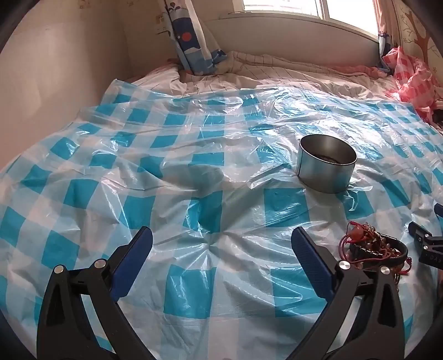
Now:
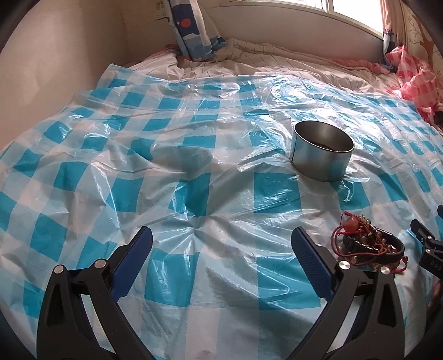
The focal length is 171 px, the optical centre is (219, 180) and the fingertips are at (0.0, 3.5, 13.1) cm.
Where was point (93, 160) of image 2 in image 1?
[103, 177]
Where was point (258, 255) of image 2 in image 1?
[272, 267]
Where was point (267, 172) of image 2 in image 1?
[276, 188]
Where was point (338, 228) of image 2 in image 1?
[344, 237]
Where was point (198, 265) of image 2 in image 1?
[216, 279]
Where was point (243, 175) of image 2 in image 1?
[254, 192]
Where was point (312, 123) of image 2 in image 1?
[316, 137]
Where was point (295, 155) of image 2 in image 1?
[302, 169]
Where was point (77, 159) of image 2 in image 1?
[87, 176]
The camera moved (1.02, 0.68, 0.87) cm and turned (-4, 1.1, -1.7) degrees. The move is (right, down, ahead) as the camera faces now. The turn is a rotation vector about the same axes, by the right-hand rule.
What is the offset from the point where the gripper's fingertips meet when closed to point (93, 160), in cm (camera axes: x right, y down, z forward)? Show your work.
Same point in image 1: (103, 177)
Lens distortion: too large to triangulate
Estimated depth: about 22.6 cm
Right of the camera: about -21.1 cm
Down from the camera: about -3.4 cm
Offset = (right, down, depth) - fingertips = (-21.1, -3.4, 22.6) - (0.0, 3.5, 13.1) = (-21.1, -6.9, 9.5) cm
Would closing now pinch that exact spot? no
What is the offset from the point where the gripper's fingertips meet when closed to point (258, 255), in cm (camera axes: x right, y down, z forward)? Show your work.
Same point in image 1: (272, 267)
Lens distortion: too large to triangulate
Estimated depth: about 14.1 cm
Right of the camera: about 3.5 cm
Down from the camera: about 6.8 cm
Offset = (right, down, depth) - fingertips = (3.5, 6.8, 14.1) - (0.0, 3.5, 13.1) = (3.5, 3.3, 1.0) cm
Would closing now pinch that exact spot? no
